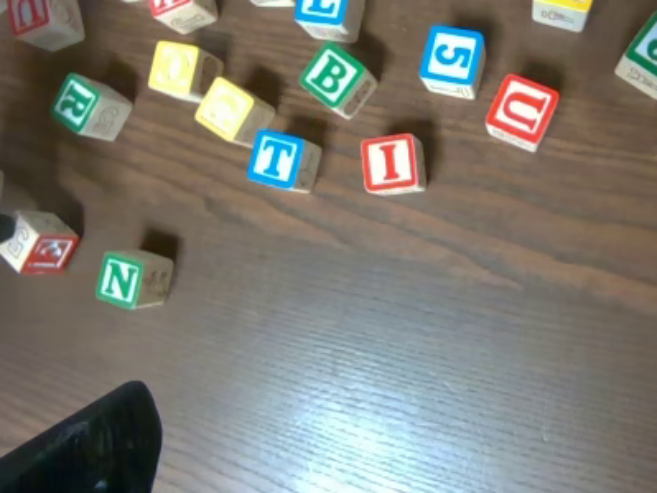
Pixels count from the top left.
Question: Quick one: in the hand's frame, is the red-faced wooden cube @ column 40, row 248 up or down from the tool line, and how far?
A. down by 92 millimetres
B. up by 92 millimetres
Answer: A

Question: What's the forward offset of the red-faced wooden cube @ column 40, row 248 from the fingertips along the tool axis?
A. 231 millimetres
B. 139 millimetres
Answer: A

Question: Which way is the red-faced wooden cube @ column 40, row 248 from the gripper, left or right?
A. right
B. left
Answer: B

